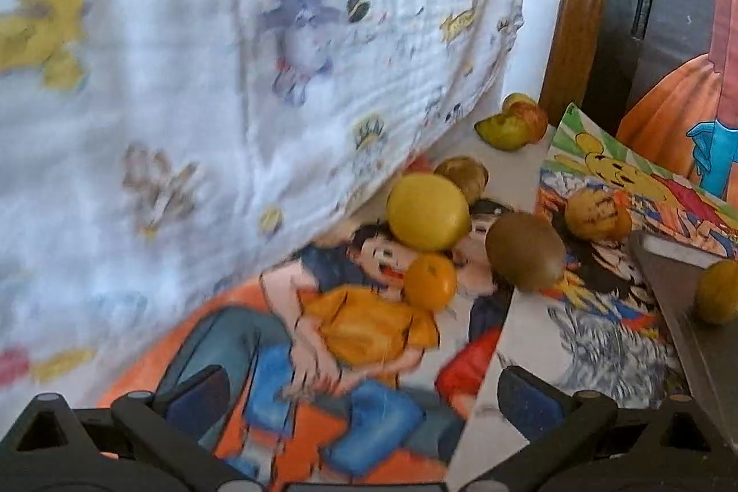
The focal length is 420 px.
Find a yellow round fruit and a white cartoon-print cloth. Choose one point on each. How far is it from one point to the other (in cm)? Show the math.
Yellow round fruit: pixel (426, 212), depth ≈ 27.9 cm
White cartoon-print cloth: pixel (133, 100), depth ≈ 10.5 cm
Offset in the image plane ≈ 11.1 cm
Depth offset = 27.9 − 10.5 = 17.4 cm
Distance = √(offset in the image plane² + depth offset²) = √(11.1² + 17.4²) = 20.6 cm
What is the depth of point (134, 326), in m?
0.149
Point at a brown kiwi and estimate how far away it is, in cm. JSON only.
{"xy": [525, 251], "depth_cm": 26.2}
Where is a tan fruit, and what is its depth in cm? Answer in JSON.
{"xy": [593, 214], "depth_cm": 32.9}
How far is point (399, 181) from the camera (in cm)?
29.0
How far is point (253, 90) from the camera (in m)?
0.143
